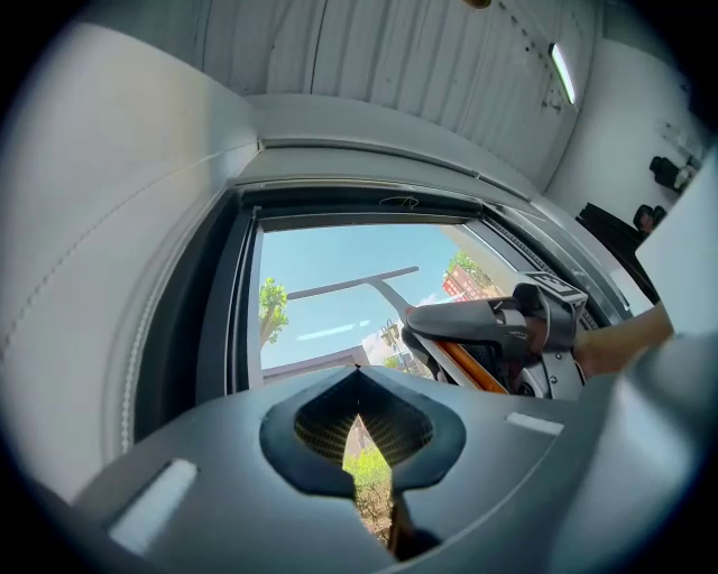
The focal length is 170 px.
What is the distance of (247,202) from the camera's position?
0.932 feet

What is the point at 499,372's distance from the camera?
4.36 inches

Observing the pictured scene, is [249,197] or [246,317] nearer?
[246,317]

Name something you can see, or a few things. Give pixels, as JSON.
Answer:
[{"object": "squeegee", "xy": [357, 281]}]

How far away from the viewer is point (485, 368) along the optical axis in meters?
0.118

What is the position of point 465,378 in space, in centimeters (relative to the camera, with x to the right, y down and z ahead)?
(8.3, 7.4, 10.9)

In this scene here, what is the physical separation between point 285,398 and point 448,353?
4.95 inches

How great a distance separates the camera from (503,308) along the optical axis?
0.380 feet

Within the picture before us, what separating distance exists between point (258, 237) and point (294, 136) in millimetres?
807

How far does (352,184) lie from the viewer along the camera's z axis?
1.172ft

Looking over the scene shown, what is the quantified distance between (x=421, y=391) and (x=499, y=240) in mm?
665

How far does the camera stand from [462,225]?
62.6 centimetres

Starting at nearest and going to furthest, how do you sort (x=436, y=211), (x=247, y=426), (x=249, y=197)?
(x=247, y=426), (x=249, y=197), (x=436, y=211)

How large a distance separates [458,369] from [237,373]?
0.188m

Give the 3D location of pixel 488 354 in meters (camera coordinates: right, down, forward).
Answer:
(0.115, 0.064, 0.122)

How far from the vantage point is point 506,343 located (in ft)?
0.351

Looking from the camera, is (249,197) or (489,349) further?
(249,197)

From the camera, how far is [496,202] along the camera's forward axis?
0.507 metres
